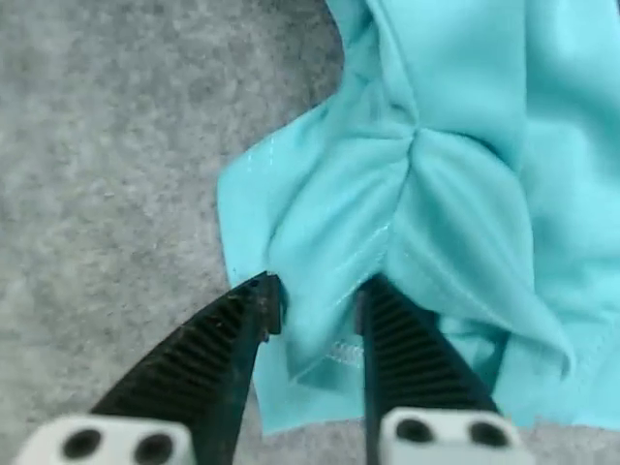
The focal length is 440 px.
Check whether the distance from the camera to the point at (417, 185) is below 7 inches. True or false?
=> True.
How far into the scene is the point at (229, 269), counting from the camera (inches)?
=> 5.4 inches.
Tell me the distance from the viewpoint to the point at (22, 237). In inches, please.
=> 5.0 inches.
